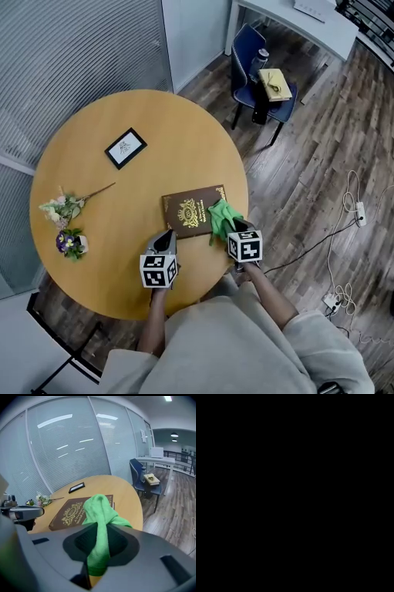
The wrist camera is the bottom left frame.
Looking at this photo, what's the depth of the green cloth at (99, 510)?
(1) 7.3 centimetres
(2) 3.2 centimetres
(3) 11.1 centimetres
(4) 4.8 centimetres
3

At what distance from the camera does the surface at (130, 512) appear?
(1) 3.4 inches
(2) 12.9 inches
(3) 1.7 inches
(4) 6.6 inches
4

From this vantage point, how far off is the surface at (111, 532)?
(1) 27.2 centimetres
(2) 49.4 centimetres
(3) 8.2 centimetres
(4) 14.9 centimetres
3

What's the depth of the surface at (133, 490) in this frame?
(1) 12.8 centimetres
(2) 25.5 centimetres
2

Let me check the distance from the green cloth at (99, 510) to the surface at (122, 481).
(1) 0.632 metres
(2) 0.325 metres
2

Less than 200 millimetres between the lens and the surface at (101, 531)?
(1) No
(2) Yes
2

